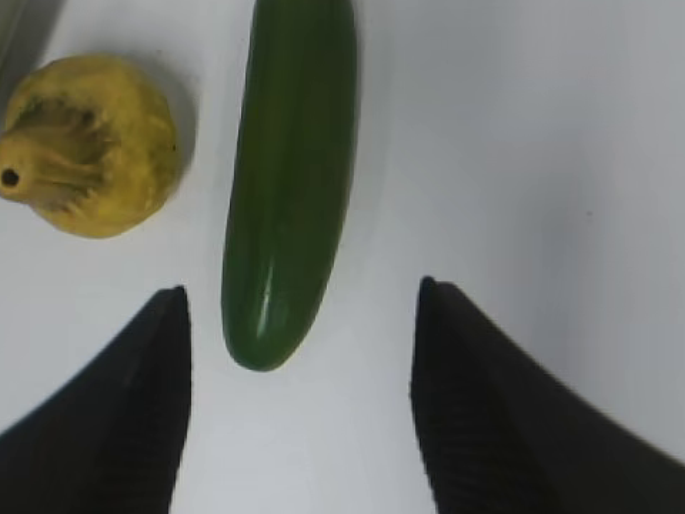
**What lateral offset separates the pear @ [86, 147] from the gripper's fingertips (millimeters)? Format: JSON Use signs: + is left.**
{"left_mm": 77}

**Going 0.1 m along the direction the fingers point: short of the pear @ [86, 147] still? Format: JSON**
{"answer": true}

